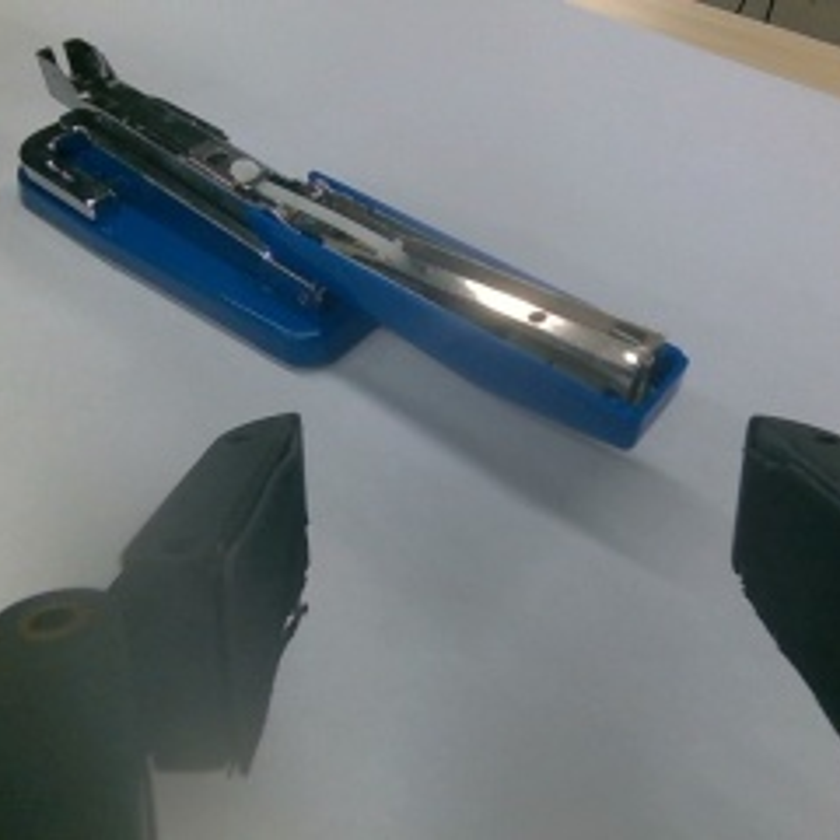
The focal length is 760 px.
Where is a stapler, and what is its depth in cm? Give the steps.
Pixel: (344, 264)
Endpoints: (285, 362), (369, 197)
Size in the image = sqrt((369 - 285)^2 + (362 - 197)^2) = 185 px
Real size ≈ 4.8 cm
Distance = focal length * real size / size in the image = 760 * 4.8 / 185 = 19.7 cm
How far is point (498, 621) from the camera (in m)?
0.160
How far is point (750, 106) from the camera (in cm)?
30.2
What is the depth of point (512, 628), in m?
0.159
